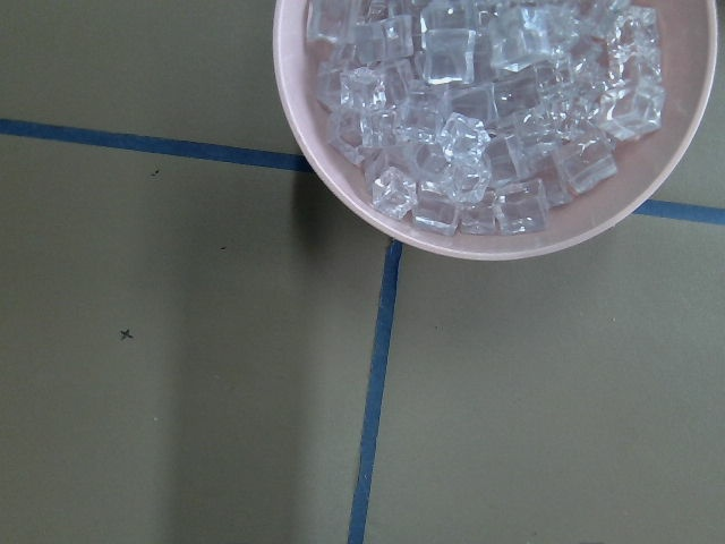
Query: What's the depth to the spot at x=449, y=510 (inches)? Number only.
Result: 13.5
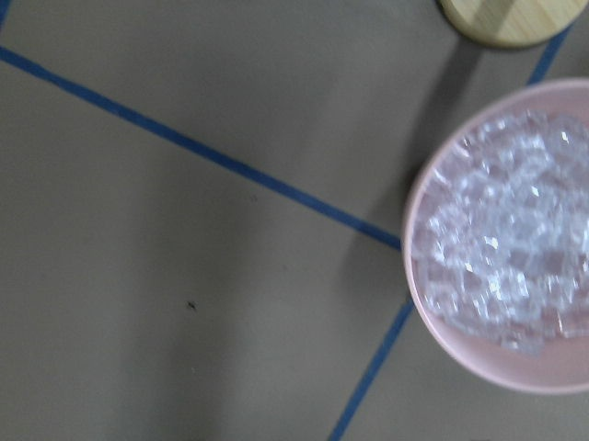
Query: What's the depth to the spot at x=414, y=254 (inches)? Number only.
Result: 11.9
